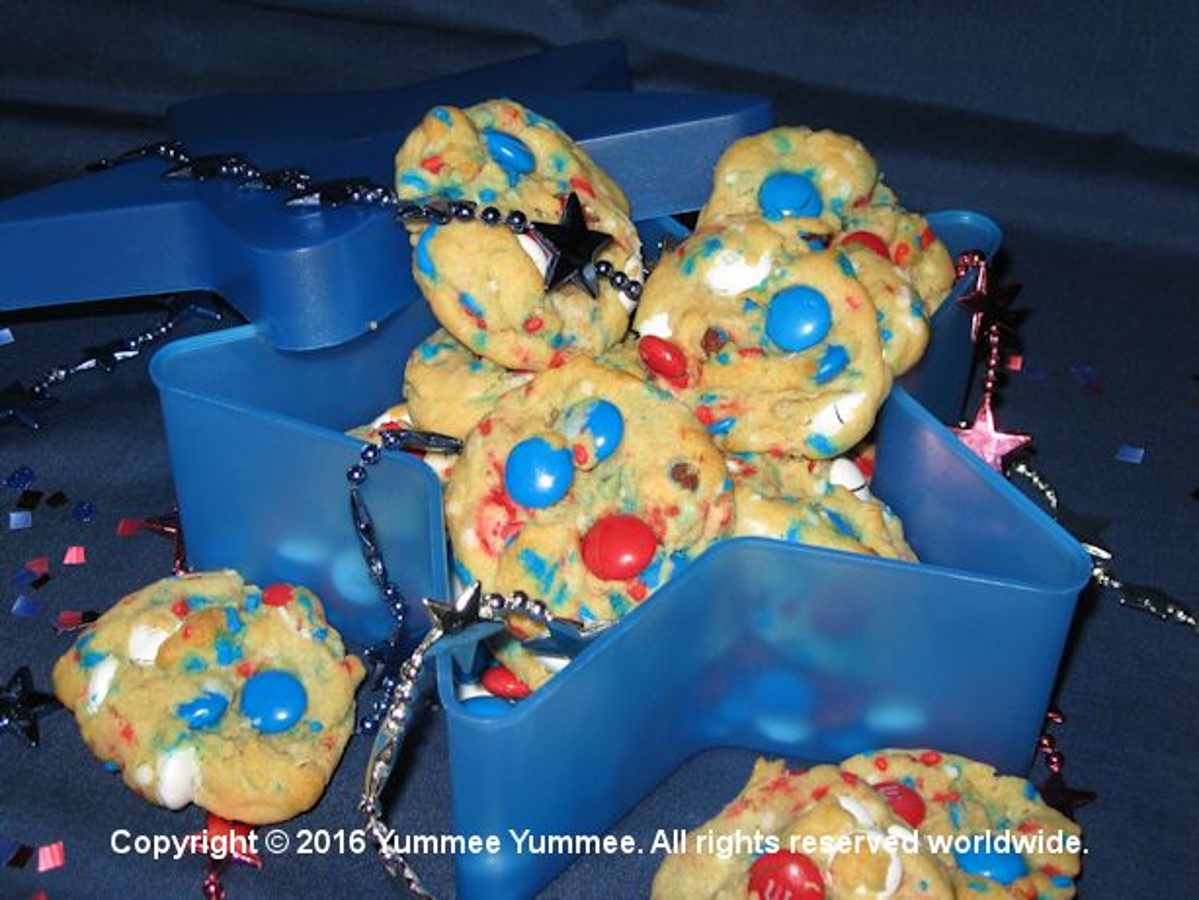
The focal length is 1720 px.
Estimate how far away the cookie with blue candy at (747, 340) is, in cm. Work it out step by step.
Edges: (634, 330), (882, 330)
Real size ≈ 5.2 cm
Apparent size = 882 − 634 = 248 px
Depth = focal length × real size / apparent size = 1720 × 5.2 / 248 = 36.1 cm
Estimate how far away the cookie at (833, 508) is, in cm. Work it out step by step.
Edges: (732, 529), (916, 557)
Real size ≈ 3.9 cm
Apparent size = √((916 − 732)² + (557 − 529)²) = 186 px
Depth = focal length × real size / apparent size = 1720 × 3.9 / 186 = 36.1 cm
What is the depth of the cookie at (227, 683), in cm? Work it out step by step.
Edges: (52, 673), (366, 673)
Real size ≈ 6.4 cm
Apparent size = 366 − 52 = 314 px
Depth = focal length × real size / apparent size = 1720 × 6.4 / 314 = 35.1 cm
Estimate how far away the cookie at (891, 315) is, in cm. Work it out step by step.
Edges: (853, 242), (906, 373)
Real size ≈ 3.1 cm
Apparent size = √((906 − 853)² + (373 − 242)²) = 141 px
Depth = focal length × real size / apparent size = 1720 × 3.1 / 141 = 37.8 cm
